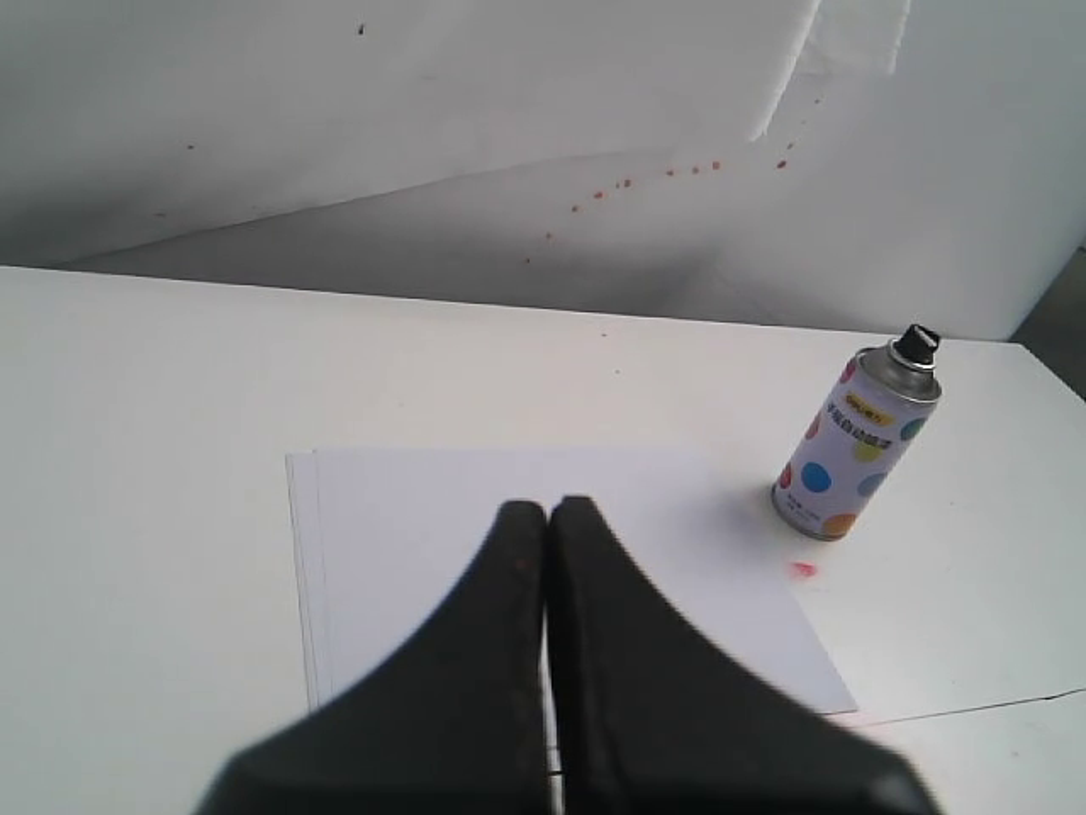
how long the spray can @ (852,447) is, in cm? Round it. About 17 centimetres.
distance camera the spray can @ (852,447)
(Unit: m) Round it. About 0.56 metres.
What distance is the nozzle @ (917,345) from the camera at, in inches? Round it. About 21 inches.
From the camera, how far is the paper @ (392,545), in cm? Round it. About 50 centimetres.
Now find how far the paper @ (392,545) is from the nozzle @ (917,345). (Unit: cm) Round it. About 36 centimetres.
